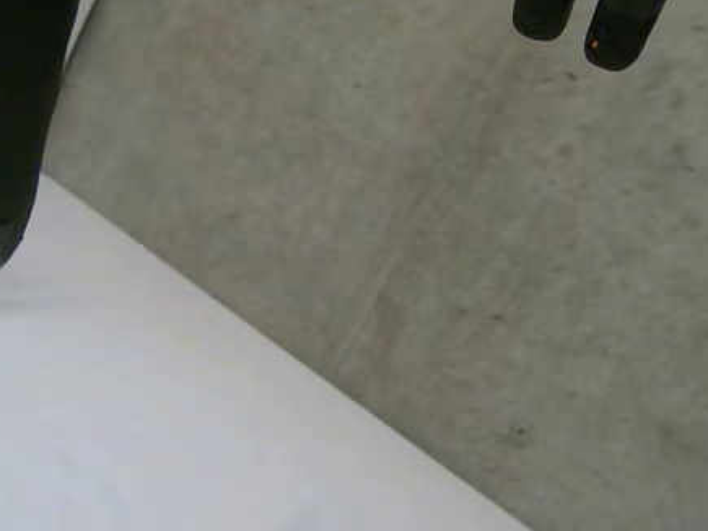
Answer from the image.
pixel (x=191, y=271) range from camera ... 84 centimeters.
pixel (x=134, y=295) distance to camera ... 69 centimeters.
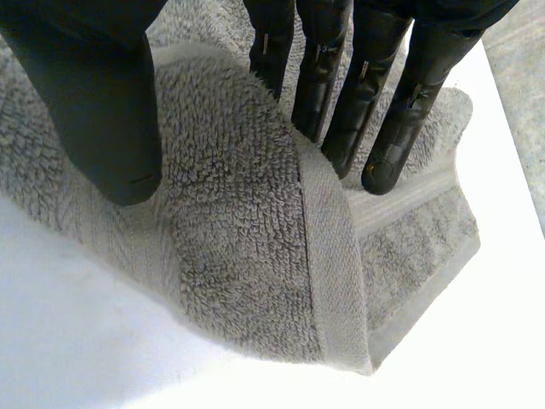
pixel (x=176, y=378) range from camera ... 13 centimeters.
pixel (x=308, y=394) distance to camera ... 16 centimeters.
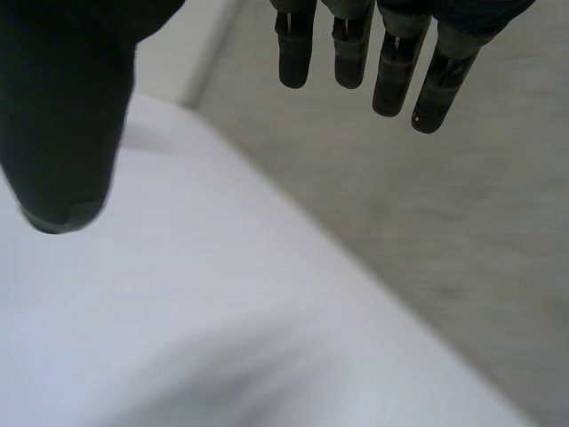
pixel (x=269, y=172) range from camera ... 79 centimeters.
pixel (x=325, y=354) distance to camera ... 38 centimeters.
